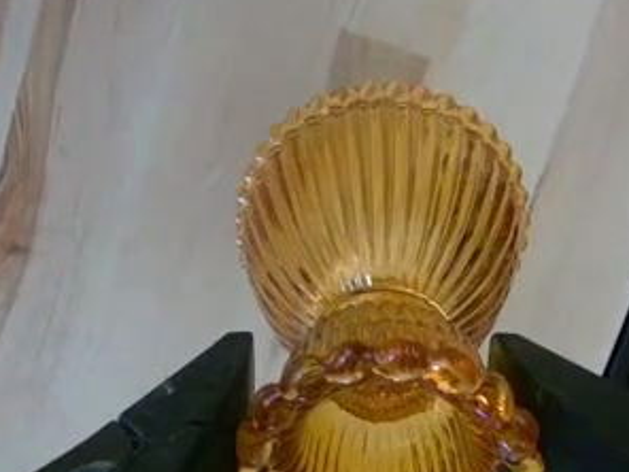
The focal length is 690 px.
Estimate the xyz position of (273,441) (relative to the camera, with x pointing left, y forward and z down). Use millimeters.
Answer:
(5, 88, 26)

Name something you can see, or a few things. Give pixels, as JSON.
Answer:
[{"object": "amber ribbed glass holder", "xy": [383, 217]}]

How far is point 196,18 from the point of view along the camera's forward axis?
22.4cm

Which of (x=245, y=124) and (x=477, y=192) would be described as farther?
(x=245, y=124)

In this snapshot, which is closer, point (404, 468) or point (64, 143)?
point (404, 468)

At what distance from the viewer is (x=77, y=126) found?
0.225 m

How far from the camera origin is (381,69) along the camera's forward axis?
0.232m

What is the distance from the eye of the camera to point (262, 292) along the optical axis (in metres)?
0.140

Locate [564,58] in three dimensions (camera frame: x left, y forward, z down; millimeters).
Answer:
(-86, 238, -61)

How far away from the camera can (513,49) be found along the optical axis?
23.6 cm

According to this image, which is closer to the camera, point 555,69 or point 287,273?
point 287,273

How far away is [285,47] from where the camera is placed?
0.749 ft

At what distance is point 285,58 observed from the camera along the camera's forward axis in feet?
0.750

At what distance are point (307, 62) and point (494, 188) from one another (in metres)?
0.105

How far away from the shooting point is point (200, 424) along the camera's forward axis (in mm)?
75

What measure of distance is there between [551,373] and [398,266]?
0.042 m

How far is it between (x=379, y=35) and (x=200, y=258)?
0.315 ft
